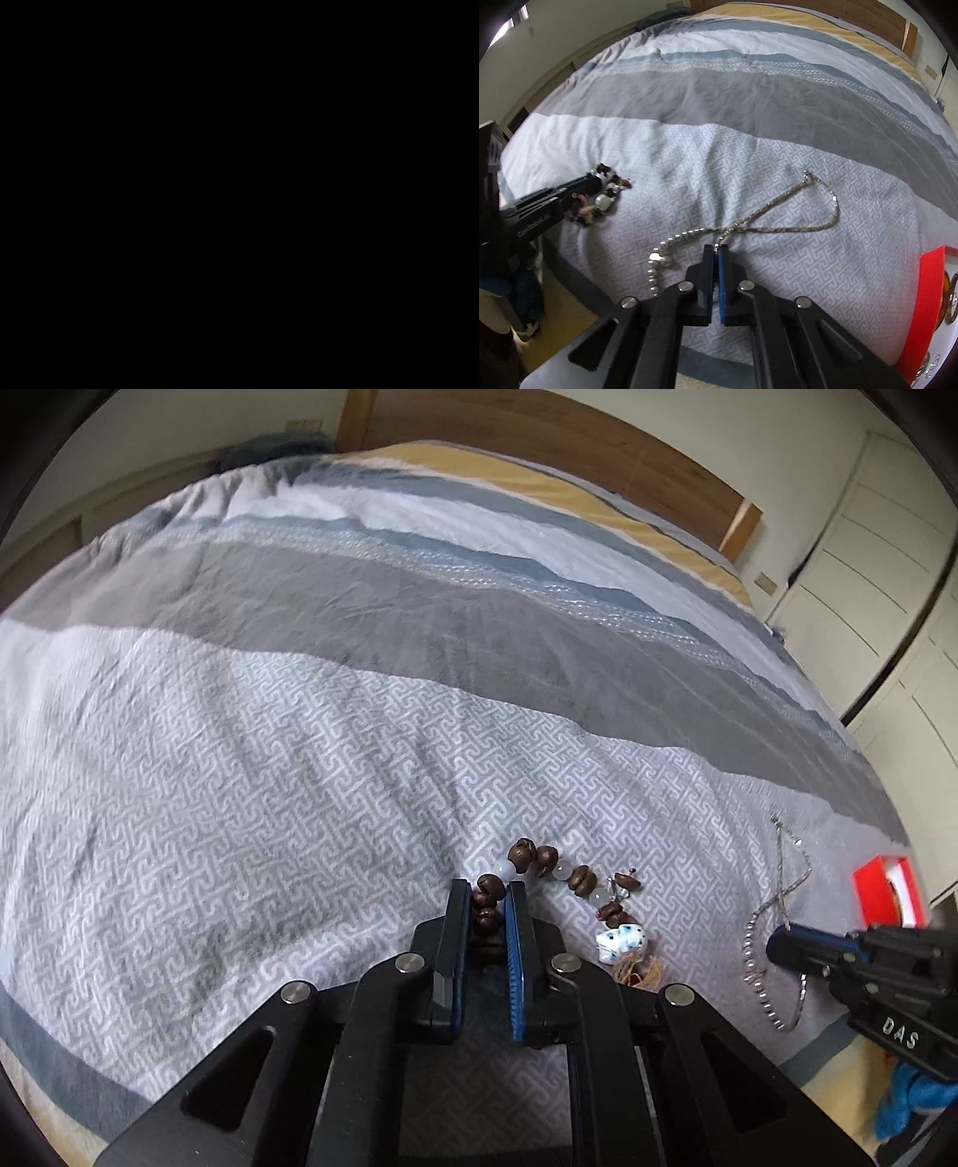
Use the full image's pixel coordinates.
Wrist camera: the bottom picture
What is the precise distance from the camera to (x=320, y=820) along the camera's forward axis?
10.6 cm

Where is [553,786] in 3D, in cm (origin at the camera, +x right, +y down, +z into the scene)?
(2.7, -0.4, 14.7)

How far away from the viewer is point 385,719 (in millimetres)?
140

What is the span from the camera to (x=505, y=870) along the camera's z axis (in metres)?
0.117

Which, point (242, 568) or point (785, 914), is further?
point (242, 568)

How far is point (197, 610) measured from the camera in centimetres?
14.2

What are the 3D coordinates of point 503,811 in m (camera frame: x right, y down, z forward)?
(0.006, 0.005, 0.132)

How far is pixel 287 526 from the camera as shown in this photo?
9.80 inches

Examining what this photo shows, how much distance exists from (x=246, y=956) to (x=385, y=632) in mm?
164

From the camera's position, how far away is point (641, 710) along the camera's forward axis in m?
0.208

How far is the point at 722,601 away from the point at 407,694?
3.437 feet

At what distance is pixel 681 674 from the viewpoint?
0.877ft

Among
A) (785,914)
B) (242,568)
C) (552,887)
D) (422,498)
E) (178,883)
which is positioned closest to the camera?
(178,883)

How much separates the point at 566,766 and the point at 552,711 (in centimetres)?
3.6

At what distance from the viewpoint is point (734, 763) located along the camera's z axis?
0.210m

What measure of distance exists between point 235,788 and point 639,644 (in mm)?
302

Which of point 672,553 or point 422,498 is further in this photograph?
point 672,553
